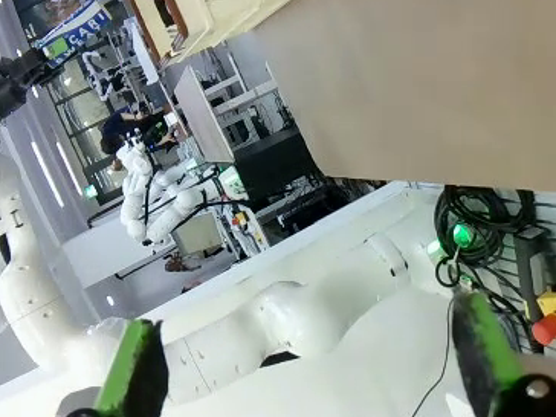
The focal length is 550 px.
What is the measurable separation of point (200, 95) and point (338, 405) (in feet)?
6.78

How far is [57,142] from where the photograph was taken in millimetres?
5925

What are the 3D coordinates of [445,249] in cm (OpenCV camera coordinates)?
(28.0, 7.2, 90.3)

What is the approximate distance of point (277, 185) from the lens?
10.374 ft

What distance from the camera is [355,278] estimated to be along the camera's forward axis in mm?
922

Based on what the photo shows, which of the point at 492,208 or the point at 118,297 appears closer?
the point at 492,208

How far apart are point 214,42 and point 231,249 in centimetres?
310.2

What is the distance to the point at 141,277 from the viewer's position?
609.5 centimetres

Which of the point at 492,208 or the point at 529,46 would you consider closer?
the point at 529,46

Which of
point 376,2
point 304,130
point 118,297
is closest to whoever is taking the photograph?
point 376,2

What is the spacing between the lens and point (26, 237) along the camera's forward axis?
3.095ft

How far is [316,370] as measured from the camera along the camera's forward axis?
181.5 cm

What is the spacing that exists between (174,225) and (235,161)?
35.46 inches

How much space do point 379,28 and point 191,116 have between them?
3045 millimetres

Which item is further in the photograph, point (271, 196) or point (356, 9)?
point (271, 196)

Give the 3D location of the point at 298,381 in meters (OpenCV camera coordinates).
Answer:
(0.063, 0.580, 1.803)

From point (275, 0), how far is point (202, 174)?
292.0cm

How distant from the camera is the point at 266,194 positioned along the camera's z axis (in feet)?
10.24

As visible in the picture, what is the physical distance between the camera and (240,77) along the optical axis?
141.80 inches

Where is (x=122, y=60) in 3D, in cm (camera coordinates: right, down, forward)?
(-175.3, -162.7, 589.5)

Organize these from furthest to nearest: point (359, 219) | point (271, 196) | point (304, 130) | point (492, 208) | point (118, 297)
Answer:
point (118, 297)
point (271, 196)
point (359, 219)
point (304, 130)
point (492, 208)

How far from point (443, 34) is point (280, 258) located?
1457mm

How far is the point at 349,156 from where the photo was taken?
0.93 m
